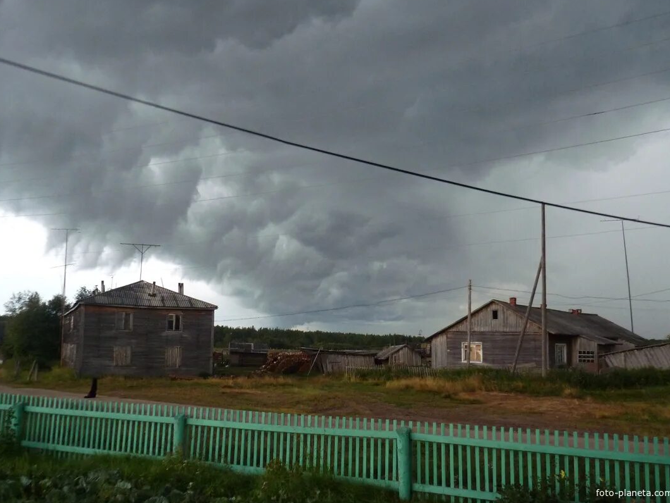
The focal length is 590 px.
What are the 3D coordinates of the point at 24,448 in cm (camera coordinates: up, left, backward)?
(-375, 591, -1134)

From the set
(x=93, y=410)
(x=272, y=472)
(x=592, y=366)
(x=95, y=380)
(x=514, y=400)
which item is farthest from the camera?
(x=592, y=366)

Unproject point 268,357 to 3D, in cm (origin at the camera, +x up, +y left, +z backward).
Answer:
(-965, 602, -5401)

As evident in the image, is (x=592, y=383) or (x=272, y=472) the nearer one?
(x=272, y=472)

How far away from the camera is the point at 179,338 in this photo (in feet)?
143

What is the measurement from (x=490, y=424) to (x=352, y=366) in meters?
33.6

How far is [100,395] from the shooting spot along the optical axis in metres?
26.6

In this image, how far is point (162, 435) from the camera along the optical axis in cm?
1014

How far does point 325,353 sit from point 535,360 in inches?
738

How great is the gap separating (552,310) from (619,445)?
1758 inches

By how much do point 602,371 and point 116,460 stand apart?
35.5m

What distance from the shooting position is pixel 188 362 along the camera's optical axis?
143 feet

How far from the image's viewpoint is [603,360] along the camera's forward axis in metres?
40.9

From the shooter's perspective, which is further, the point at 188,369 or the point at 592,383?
the point at 188,369

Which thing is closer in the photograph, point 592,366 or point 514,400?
point 514,400

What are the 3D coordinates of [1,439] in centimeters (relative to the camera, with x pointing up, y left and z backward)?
(-351, 623, -1112)

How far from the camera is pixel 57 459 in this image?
10.6 meters

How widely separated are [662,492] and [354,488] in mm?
3839

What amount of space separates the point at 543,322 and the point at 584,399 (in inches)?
195

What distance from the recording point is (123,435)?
34.5ft

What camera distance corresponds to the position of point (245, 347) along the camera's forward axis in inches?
2865

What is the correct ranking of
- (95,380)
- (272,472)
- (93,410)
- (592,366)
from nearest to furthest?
(272,472) < (93,410) < (95,380) < (592,366)

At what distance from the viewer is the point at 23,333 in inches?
1804
